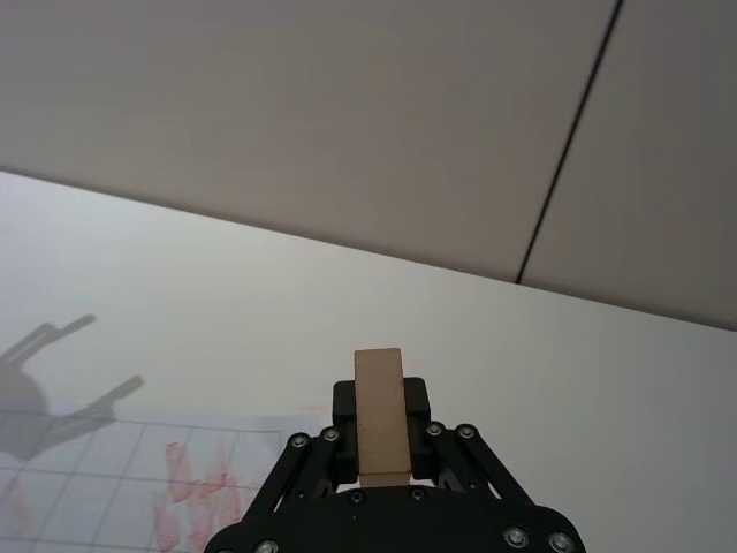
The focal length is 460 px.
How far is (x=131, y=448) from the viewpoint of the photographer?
31.0 cm

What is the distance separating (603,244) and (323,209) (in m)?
0.26

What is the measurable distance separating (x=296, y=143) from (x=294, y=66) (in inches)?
2.67

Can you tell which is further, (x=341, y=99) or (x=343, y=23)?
(x=341, y=99)

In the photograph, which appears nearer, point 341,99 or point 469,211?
point 341,99

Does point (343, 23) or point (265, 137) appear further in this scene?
point (265, 137)

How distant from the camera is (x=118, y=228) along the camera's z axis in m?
0.47

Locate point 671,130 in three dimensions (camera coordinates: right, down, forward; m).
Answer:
(0.211, -0.101, 0.311)

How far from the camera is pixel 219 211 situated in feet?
1.62

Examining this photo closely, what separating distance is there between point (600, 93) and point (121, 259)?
43.2 centimetres

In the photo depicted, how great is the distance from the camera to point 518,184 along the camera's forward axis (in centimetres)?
37.2

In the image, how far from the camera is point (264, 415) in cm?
33.1

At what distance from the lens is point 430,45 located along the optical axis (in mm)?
321

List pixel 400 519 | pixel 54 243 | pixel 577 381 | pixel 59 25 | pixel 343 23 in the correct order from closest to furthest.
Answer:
pixel 400 519 → pixel 343 23 → pixel 577 381 → pixel 59 25 → pixel 54 243

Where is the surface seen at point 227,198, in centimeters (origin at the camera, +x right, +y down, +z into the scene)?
(-14.8, -8.2, 47.8)

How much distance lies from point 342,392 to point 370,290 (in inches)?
10.23

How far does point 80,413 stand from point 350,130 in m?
0.30

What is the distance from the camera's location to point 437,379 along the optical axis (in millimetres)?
358

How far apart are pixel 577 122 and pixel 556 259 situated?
128 mm

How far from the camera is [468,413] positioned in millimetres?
340

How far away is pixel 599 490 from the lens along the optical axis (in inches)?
11.92

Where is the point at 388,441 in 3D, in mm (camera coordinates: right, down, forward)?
(7, 55, 150)

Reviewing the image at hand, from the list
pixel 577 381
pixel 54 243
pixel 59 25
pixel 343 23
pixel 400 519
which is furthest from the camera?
pixel 54 243
